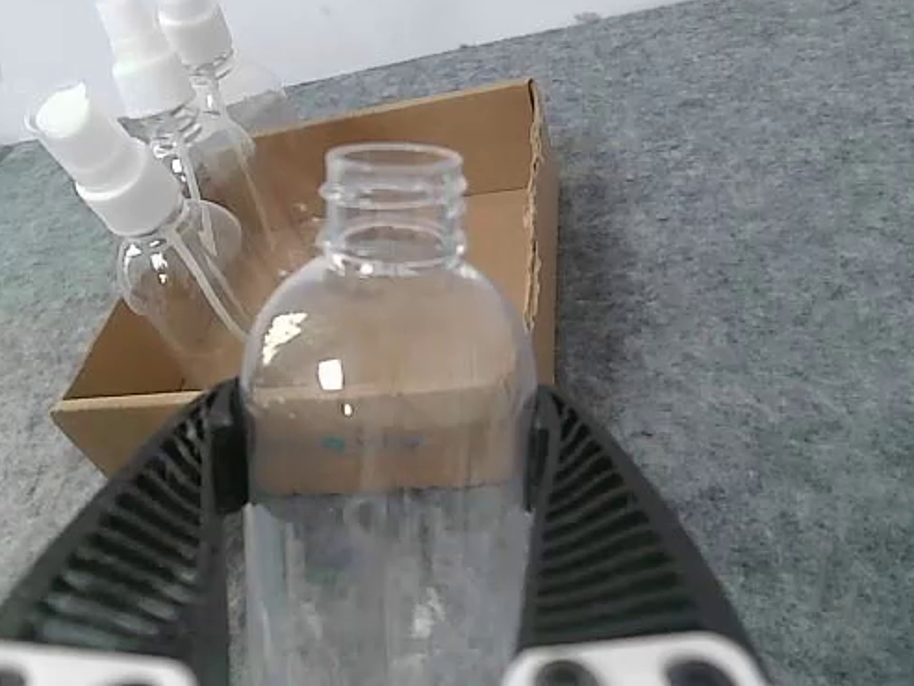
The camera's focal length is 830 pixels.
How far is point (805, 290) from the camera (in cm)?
28.2
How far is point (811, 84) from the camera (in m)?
0.358
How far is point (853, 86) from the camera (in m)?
0.348
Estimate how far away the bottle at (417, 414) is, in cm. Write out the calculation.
Actual size ≈ 4.1 cm
Endpoints: (247, 414), (529, 414)
Size in pixels = 529 - 247 = 282 px
Distance from the camera = focal length · actual size / size in pixels = 830 · 4.1 / 282 = 12.1 cm
